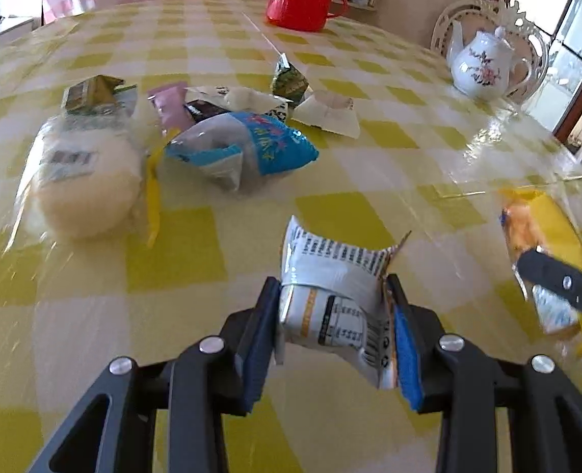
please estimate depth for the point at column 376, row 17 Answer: 1.154 meters.
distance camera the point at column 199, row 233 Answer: 0.179 meters.
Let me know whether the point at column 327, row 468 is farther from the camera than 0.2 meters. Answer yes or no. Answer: No.
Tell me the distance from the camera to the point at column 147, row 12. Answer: 0.522 meters.
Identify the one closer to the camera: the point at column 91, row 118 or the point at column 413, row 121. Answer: The point at column 91, row 118.
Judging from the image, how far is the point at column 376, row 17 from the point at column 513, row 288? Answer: 1.440 meters.
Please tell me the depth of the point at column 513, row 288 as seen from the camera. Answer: 0.195 meters.
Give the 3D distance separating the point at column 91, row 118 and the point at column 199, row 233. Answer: 0.100 meters.
